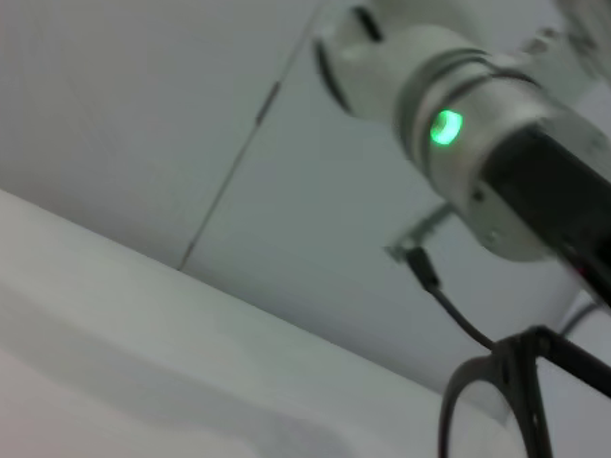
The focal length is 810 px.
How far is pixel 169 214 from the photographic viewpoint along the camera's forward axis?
0.749m

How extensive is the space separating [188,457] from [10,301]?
0.162 meters

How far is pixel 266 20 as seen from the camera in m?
0.708

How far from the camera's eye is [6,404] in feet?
1.404

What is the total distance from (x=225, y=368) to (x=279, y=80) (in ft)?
0.873

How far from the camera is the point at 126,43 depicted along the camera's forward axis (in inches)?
27.70

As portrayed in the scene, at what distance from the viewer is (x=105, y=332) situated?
562 millimetres

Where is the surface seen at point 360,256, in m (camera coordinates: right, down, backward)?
(0.053, 0.027, -0.778)

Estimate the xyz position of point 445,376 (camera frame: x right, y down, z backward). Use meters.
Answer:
(0.141, 0.149, -0.821)

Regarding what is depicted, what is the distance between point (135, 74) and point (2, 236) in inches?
7.34

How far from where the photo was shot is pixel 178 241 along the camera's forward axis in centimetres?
75.7

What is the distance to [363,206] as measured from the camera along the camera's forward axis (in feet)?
2.506

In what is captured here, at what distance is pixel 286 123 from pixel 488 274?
0.247 meters

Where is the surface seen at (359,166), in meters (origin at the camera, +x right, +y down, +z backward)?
(0.050, -0.058, -0.752)

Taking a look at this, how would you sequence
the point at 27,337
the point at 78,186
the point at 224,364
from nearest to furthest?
the point at 27,337 < the point at 224,364 < the point at 78,186

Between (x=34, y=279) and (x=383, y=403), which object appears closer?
(x=34, y=279)

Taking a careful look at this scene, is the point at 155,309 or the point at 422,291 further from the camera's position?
the point at 422,291

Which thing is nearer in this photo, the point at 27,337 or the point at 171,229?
the point at 27,337

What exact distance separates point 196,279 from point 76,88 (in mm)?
200

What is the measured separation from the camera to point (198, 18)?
0.703 meters

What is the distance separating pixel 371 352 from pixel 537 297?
0.172 m

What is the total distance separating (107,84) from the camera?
71.1 cm

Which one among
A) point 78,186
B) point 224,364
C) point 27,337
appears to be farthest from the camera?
point 78,186
